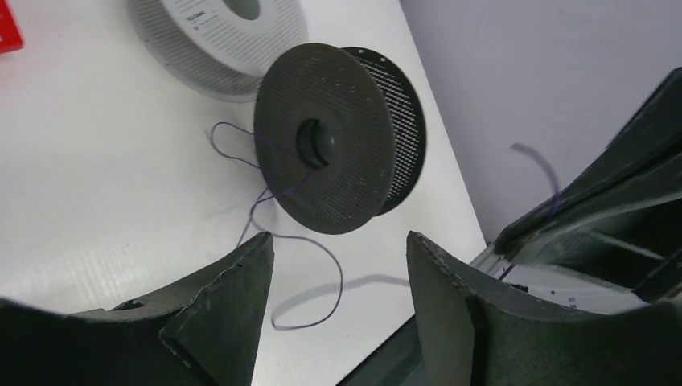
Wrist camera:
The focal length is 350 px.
> Scanning the image column by column from left to right, which do you reach first, the white spool at (216, 40) or the dark grey perforated spool at (339, 114)?
the white spool
> If this image were displayed mirrored, would the white spool at (216, 40) show up on the right or left half?
right
